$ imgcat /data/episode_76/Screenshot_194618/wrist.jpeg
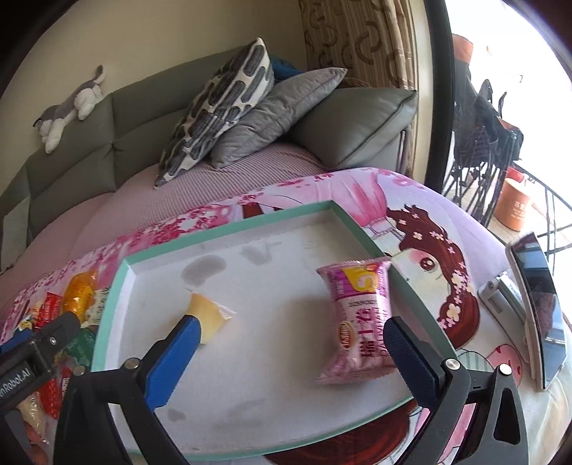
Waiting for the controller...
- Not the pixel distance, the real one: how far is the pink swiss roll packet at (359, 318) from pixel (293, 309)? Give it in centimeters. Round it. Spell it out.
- Seven centimetres
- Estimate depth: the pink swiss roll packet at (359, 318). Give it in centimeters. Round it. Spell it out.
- Fourteen centimetres
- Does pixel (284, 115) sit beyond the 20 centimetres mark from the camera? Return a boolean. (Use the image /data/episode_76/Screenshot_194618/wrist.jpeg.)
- True
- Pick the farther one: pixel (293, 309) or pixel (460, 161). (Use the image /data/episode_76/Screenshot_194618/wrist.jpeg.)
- Pixel (460, 161)
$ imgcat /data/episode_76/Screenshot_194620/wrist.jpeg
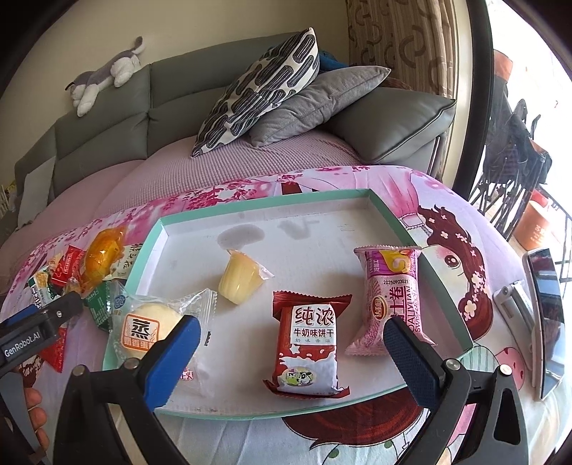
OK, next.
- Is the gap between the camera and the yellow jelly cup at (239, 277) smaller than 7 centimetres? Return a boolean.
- False
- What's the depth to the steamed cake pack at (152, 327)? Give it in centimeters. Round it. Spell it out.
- Twelve centimetres
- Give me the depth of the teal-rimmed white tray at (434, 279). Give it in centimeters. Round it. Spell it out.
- Seventeen centimetres
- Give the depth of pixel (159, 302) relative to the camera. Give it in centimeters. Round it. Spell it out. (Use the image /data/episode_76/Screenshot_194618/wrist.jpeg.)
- Twenty-one centimetres
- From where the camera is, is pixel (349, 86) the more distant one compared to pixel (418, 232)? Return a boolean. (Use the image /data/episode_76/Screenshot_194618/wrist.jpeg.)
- True
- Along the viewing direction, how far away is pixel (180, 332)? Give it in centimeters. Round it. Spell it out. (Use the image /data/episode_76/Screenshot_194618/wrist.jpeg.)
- Nine centimetres
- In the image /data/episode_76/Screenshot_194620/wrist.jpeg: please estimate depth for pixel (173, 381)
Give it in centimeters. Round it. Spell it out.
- Seven centimetres
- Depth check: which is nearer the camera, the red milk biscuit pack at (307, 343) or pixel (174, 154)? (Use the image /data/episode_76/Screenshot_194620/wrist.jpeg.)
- The red milk biscuit pack at (307, 343)
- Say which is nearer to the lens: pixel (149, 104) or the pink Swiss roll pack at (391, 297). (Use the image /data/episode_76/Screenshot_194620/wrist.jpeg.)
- The pink Swiss roll pack at (391, 297)
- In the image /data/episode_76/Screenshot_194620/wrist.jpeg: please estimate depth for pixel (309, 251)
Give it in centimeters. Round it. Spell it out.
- Twenty-four centimetres
